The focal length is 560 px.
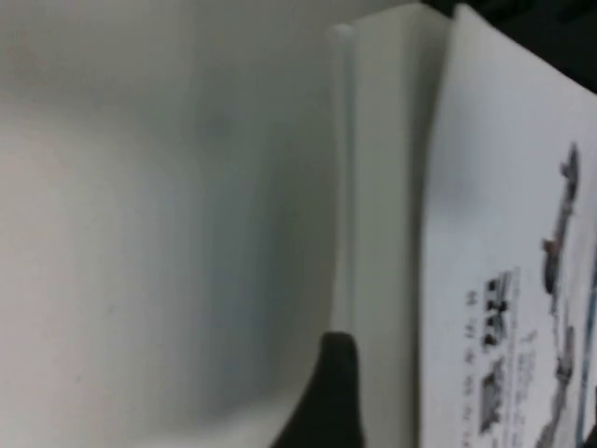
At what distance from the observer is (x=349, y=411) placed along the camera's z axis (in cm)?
8.2

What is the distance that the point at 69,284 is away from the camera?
0.580 ft

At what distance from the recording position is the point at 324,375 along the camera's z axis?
0.092 metres
